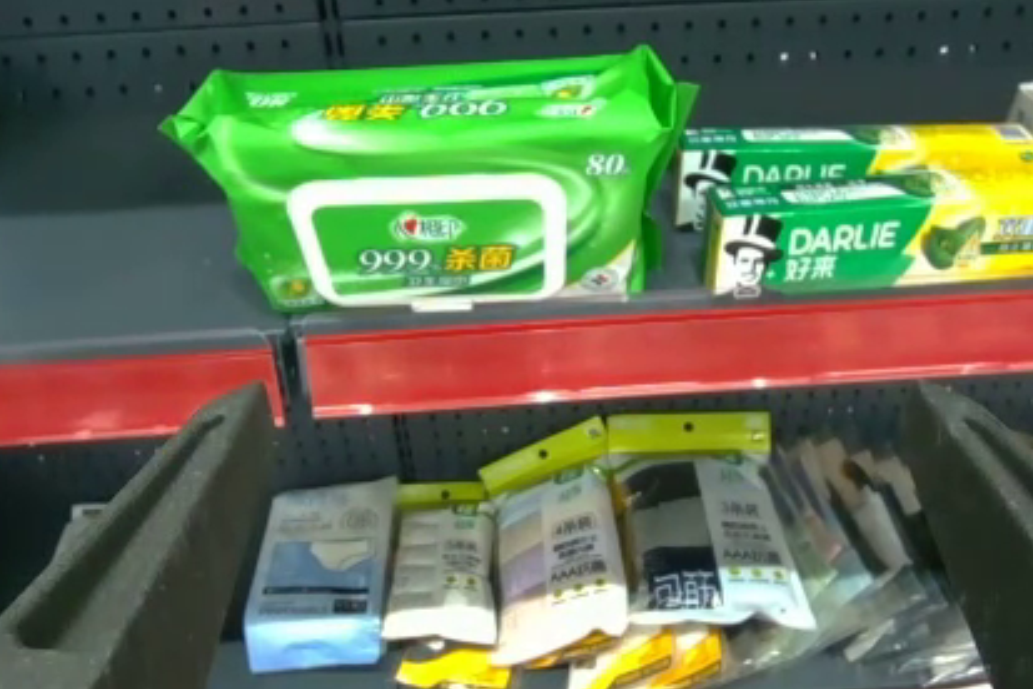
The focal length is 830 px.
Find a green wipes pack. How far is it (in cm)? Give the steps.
Pixel: (440, 185)
Edge pixels: (227, 196), (663, 171)
Apparent span = √((663 − 227)² + (196 − 171)²) = 437 px
Real span ≈ 17.9 cm
Distance = focal length × real span ÷ apparent span = 830 × 17.9 ÷ 437 = 34.0 cm
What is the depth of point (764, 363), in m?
0.407
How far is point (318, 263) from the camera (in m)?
0.365
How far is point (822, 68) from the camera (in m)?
0.609
